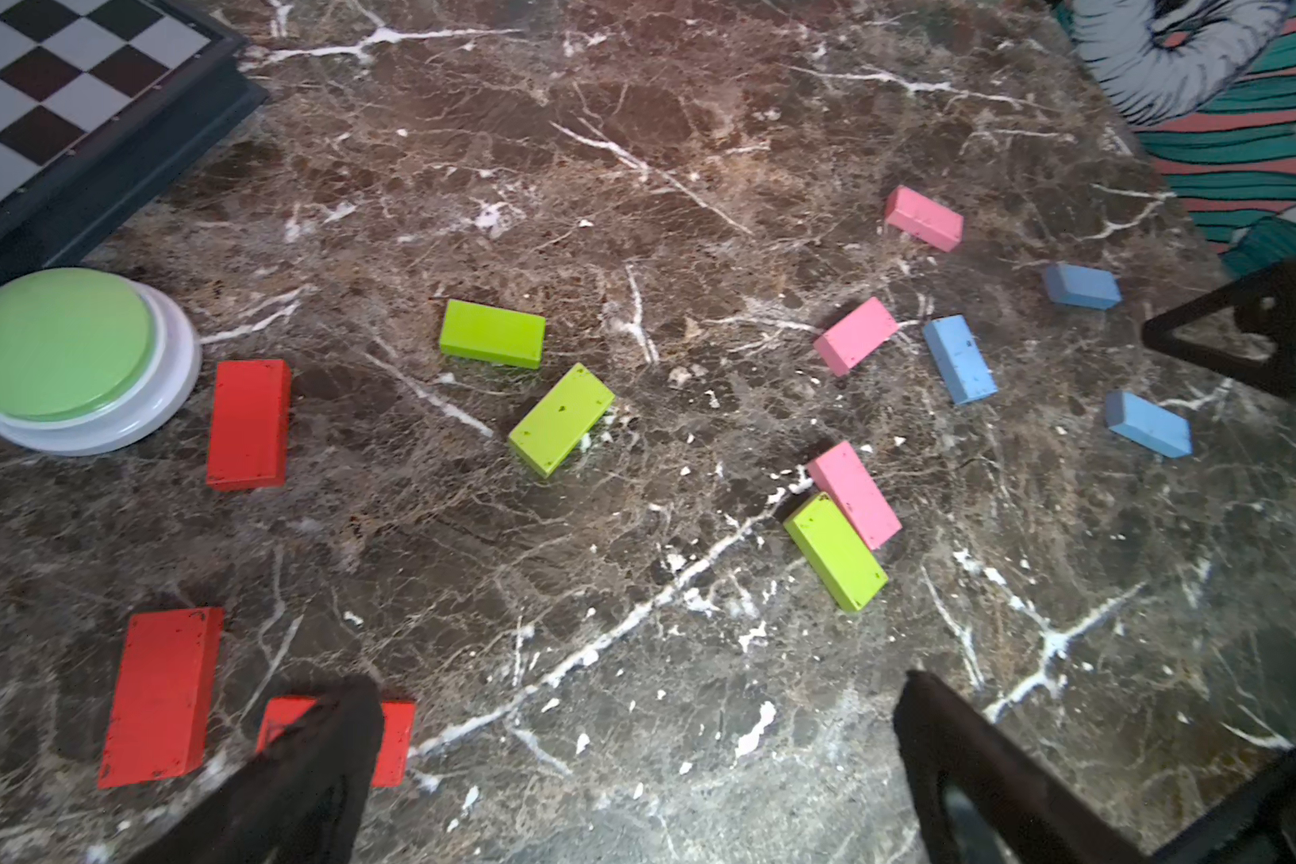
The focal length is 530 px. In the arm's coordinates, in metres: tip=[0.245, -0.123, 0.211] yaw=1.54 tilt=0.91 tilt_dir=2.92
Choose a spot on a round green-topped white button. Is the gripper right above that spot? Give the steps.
Round green-topped white button: at (59, 347)
Where the gripper would land: (539, 669)
Error right in the picture: about -0.229 m
Error up in the picture: about 0.125 m
Picture right, in the arm's axes = (cos(yaw), sin(yaw)) = (cos(1.54), sin(1.54)) = (0.031, 1.000)
Picture up, in the arm's axes = (-sin(yaw), cos(yaw)) = (-1.000, 0.031)
Move = error right * picture right + error up * picture up = -0.229 * (0.031, 1.000) + 0.125 * (-1.000, 0.031) = (-0.132, -0.225) m
New position = tip + move = (0.245, -0.123) + (-0.132, -0.225) = (0.113, -0.348) m
Length of the move = sqrt((-0.132)^2 + (-0.225)^2) = 0.261 m
Lined up (within 0.02 m)? 0.261 >= 0.02, so no
